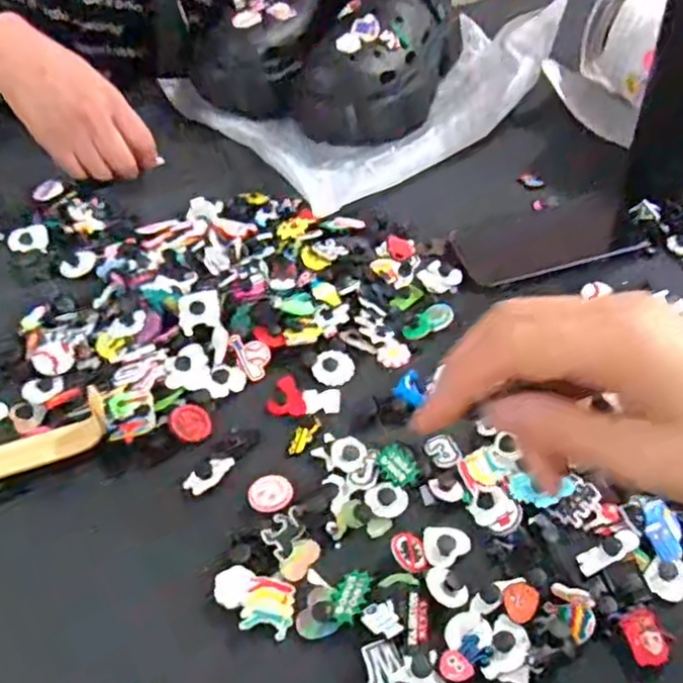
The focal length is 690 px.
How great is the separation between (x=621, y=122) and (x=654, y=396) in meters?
0.56

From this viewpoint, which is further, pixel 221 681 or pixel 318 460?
pixel 318 460

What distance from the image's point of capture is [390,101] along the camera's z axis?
0.70 metres

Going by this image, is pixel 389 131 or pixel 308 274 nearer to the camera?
pixel 308 274

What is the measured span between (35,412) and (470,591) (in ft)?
1.05

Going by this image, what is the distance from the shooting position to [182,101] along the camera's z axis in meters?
0.80

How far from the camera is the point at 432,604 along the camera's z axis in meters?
0.37

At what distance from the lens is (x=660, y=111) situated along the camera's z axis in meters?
0.59

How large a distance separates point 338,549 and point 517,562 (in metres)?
0.11

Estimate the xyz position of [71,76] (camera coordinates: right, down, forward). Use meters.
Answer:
(-0.215, -0.214, 0.623)

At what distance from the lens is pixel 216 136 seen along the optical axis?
727 millimetres

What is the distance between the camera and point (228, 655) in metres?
0.37

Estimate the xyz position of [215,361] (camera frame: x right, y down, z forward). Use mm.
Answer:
(-87, 16, 512)

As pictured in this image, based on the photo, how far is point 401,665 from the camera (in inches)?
13.74

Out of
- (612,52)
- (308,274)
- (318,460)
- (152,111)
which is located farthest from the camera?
(152,111)

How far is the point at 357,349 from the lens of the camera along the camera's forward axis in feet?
1.69

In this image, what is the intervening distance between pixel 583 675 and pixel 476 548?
9.2 centimetres

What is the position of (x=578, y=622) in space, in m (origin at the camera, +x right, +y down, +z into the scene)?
(0.128, 0.153, 0.351)

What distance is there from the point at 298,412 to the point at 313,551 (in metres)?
0.11

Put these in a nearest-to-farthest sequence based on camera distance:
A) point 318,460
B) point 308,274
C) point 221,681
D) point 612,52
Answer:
point 221,681 < point 318,460 < point 308,274 < point 612,52

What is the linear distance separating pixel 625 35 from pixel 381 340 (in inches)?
15.58

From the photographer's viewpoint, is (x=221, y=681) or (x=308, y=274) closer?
(x=221, y=681)

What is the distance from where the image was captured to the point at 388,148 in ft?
2.19
